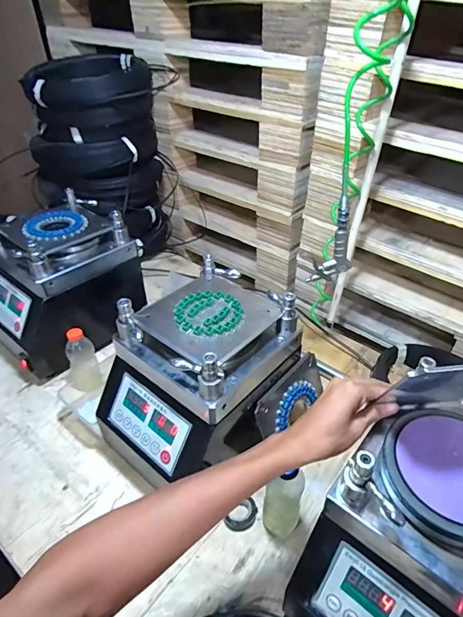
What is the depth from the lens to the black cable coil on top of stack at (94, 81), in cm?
101.7
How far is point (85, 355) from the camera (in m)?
0.745
